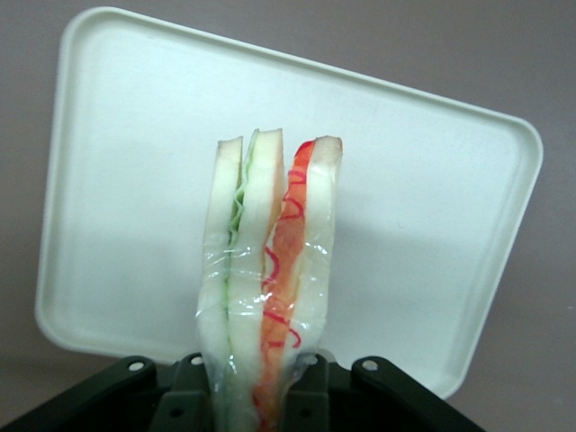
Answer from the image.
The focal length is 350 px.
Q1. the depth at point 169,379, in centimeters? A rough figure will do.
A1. 11 cm

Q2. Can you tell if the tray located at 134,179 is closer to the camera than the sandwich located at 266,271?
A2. no

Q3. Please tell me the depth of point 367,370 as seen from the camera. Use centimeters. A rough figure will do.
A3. 11 cm

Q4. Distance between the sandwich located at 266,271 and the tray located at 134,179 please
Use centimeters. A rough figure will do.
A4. 21 cm

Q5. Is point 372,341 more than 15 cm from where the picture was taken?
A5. yes

